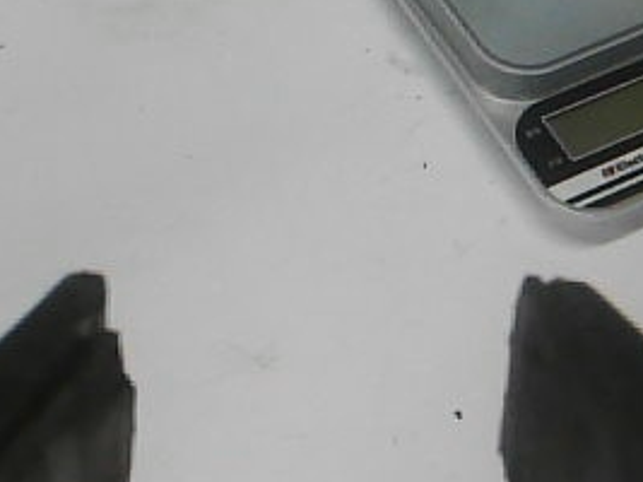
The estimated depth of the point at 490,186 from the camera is 430 millimeters.
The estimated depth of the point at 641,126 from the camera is 417 millimeters.
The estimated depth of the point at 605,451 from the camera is 99 millimeters.
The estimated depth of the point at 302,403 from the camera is 389 millimeters.
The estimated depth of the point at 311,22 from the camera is 472 millimeters.
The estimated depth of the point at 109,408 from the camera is 115 millimeters.
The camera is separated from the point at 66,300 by 112 millimeters.
